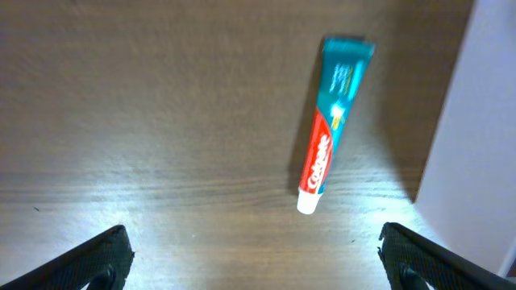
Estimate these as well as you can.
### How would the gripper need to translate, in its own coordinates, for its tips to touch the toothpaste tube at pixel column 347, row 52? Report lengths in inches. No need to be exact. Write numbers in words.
Three inches to the right; two inches up; five inches forward

